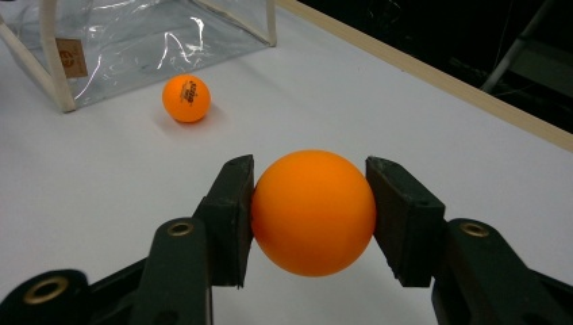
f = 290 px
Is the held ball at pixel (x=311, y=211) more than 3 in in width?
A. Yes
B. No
B.
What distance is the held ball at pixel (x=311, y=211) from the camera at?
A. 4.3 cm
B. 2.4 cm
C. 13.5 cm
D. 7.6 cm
D.
